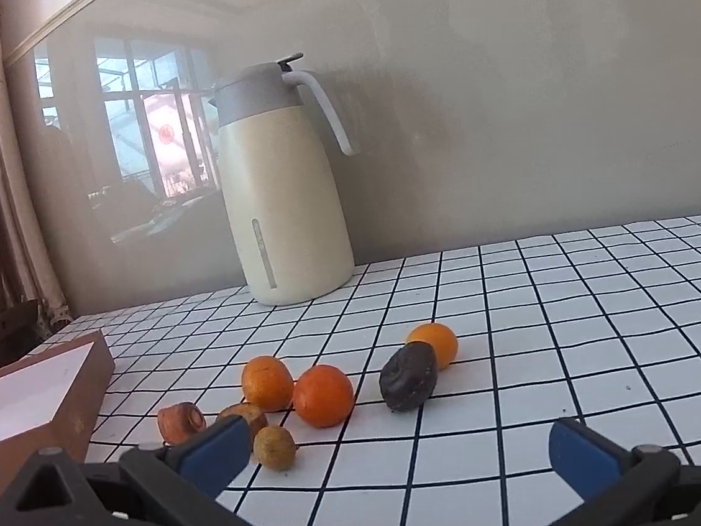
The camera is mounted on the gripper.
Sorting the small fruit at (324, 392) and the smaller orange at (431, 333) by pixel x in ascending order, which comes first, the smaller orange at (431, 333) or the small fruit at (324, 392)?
The small fruit.
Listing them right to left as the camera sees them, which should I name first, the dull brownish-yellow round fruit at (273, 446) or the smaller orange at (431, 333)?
The smaller orange.
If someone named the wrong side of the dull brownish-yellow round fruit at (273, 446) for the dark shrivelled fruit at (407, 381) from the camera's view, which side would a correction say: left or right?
Right.
